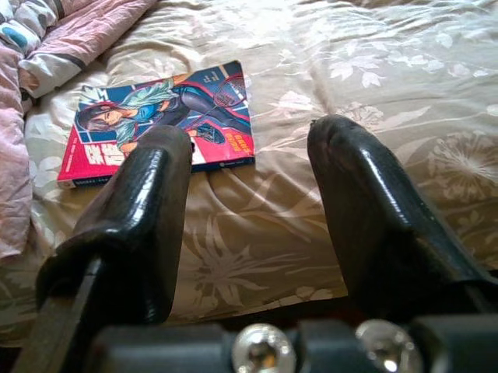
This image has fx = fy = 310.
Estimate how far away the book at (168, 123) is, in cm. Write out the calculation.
Real size ≈ 21.0 cm
Edge pixels: (68, 139), (248, 111)
Apparent size = √((248 - 68)² + (139 - 111)²) = 182 px
Distance from the camera = focal length × real size / apparent size = 310 × 21.0 / 182 = 35.8 cm
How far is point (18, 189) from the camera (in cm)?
31.1
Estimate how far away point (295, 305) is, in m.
0.459
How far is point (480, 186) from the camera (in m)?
0.321
